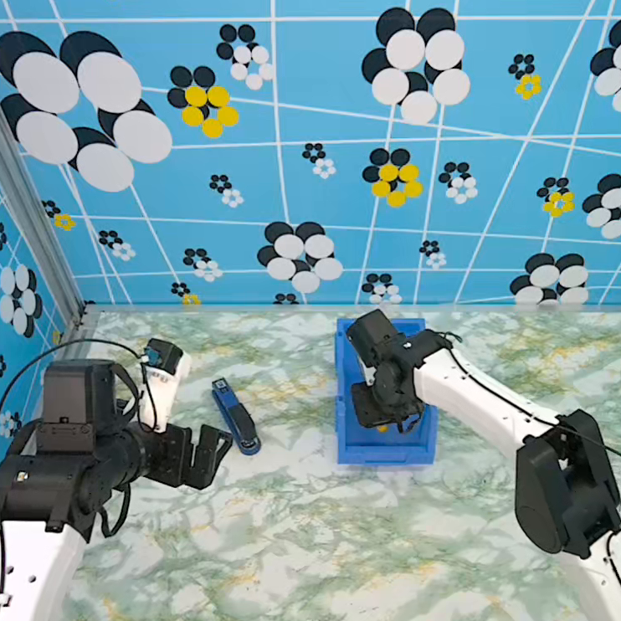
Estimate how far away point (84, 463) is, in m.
0.502
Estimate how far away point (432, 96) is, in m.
0.943
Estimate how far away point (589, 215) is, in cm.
110.2
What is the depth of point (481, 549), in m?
0.912
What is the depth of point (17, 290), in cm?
107.2
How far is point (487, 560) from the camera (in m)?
0.903
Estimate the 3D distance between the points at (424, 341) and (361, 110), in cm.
41.7
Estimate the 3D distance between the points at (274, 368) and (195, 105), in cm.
45.8
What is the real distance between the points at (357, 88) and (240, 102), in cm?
18.0
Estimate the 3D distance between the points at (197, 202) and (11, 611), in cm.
80.3
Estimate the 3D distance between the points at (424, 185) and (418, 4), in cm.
30.0
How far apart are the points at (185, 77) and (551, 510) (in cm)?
77.9
